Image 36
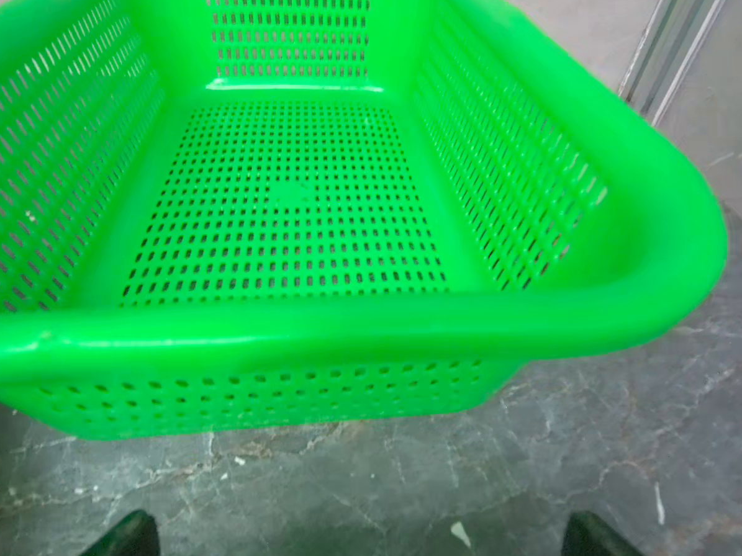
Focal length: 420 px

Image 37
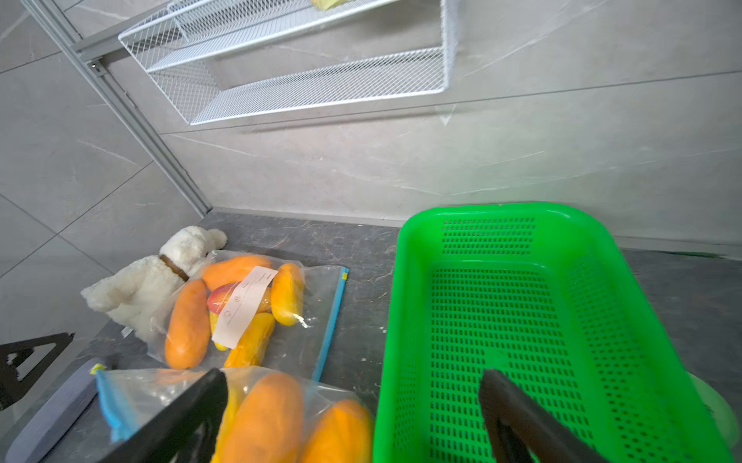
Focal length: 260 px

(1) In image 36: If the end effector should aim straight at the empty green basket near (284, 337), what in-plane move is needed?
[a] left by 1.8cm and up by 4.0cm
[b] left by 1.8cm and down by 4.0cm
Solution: [a]
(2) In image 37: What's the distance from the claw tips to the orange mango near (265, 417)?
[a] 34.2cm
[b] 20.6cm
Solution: [b]
